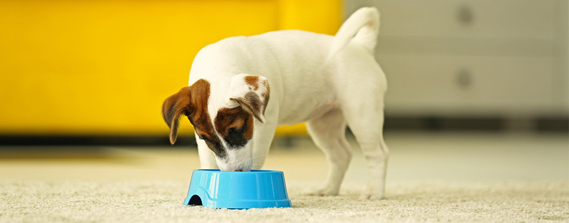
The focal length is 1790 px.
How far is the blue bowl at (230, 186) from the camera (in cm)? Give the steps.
Edge pixels: (183, 201), (291, 203)
Real span ≈ 14.8 cm
Span in the image = √((291 − 183)² + (203 − 201)²) = 108 px
Distance from the camera = focal length × real span ÷ span in the image = 1790 × 14.8 ÷ 108 = 245.3 cm
